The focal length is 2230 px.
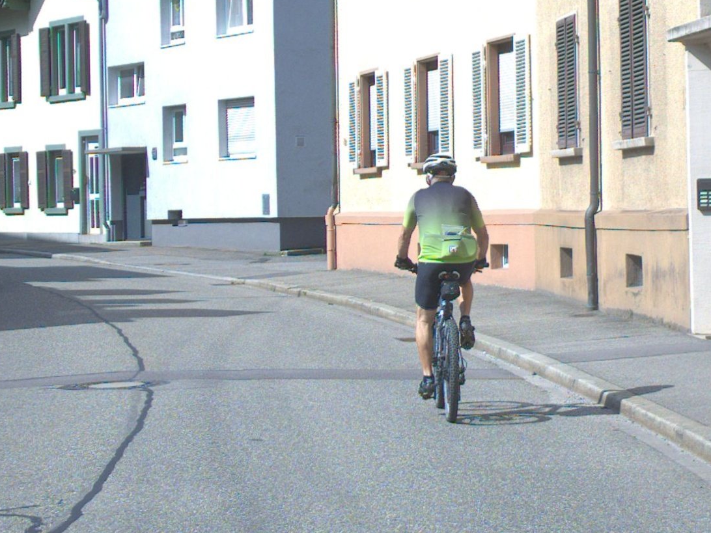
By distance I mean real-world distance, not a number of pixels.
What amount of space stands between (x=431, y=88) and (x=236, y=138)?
61.1 ft

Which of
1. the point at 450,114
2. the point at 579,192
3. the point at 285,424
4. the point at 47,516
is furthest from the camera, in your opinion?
the point at 450,114

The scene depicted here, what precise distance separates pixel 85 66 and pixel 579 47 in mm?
34985

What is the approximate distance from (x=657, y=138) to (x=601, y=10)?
11.6ft

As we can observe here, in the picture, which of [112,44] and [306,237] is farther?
[112,44]

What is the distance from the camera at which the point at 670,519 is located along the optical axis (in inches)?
409

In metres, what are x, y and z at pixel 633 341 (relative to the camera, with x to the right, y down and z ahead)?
(2.51, 0.68, 20.13)

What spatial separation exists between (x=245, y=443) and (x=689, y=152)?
901 centimetres

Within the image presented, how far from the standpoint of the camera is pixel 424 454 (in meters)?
12.9

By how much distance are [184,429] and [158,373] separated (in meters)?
4.65

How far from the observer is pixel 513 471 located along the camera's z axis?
12139 mm

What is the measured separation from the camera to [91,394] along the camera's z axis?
17108 millimetres

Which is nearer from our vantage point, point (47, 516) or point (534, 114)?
point (47, 516)

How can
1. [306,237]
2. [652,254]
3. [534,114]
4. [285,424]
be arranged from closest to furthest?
[285,424], [652,254], [534,114], [306,237]

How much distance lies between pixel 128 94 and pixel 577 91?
1239 inches

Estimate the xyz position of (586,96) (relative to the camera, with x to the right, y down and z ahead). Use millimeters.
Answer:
(2702, -1966, 25943)

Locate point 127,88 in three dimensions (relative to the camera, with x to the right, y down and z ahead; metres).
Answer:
(-5.84, -4.52, 57.07)

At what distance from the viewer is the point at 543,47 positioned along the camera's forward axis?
28.3m

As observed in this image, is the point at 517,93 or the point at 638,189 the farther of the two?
the point at 517,93

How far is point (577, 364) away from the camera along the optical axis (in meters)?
18.6

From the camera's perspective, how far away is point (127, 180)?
5714cm

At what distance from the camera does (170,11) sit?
54752mm

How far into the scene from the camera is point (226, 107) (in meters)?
52.3
